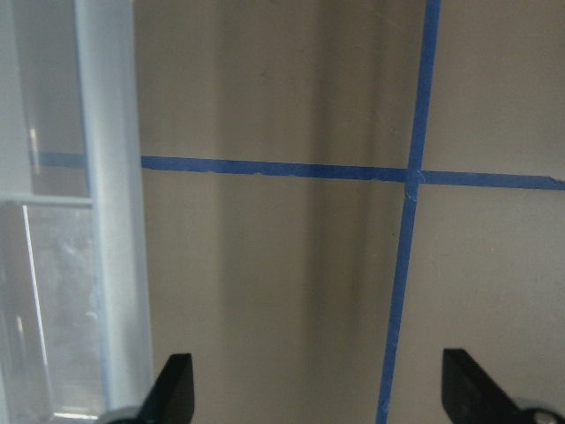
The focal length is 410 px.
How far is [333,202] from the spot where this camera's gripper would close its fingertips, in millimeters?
168

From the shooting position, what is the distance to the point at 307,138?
0.301 meters

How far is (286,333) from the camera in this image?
1.122ft

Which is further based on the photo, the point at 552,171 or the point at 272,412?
the point at 272,412

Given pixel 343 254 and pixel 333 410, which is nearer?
pixel 343 254

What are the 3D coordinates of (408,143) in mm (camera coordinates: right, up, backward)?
(91, 50, -301)

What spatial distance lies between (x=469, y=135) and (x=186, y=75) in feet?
0.682

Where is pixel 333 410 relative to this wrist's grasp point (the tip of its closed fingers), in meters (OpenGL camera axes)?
(0.031, -0.117, -0.201)

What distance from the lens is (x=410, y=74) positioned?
0.949ft

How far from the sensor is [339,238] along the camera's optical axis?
0.320 meters

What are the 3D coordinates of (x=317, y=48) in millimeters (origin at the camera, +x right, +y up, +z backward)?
(23, 114, -285)

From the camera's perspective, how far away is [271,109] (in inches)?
11.66

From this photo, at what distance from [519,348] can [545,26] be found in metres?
0.251

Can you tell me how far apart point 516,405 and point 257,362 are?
26.5cm

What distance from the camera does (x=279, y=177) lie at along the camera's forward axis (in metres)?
0.309

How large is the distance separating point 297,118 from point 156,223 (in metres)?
0.134

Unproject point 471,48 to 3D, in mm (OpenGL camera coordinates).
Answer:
(130, 114, -284)

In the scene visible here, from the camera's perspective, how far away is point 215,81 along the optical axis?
292 mm

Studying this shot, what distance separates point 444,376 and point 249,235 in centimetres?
19.9

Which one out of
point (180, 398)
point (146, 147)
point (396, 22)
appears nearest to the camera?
point (180, 398)

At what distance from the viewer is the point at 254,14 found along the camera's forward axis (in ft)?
0.920

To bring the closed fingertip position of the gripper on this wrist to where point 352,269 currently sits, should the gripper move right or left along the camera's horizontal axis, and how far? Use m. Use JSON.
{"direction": "right", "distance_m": 0.043}

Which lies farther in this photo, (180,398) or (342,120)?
(342,120)

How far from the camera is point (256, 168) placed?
0.307 meters

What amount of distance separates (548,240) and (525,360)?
10.7 centimetres

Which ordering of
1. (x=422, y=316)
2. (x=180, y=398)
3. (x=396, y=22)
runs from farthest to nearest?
(x=422, y=316) > (x=396, y=22) > (x=180, y=398)

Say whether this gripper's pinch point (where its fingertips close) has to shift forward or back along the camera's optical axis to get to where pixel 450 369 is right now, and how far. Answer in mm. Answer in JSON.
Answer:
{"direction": "back", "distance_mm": 23}
